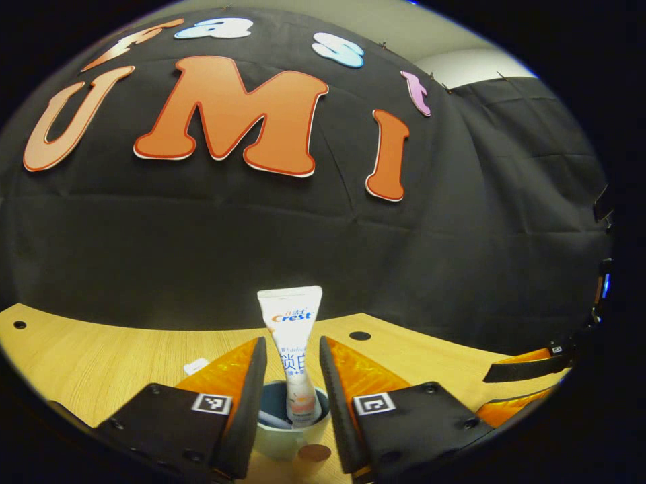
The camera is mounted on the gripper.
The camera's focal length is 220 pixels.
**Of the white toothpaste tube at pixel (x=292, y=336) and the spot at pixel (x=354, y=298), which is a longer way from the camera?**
The spot at pixel (x=354, y=298) lies farther out.

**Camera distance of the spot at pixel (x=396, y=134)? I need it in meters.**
It's roughly 0.582 m from the lens.

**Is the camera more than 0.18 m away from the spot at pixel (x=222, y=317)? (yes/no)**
yes

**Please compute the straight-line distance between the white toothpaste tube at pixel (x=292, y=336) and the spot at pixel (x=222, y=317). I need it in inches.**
My estimate is 13.8 in.

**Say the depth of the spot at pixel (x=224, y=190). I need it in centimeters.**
35.3 cm from the camera.

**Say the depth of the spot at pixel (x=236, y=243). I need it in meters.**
I'd estimate 0.387 m.

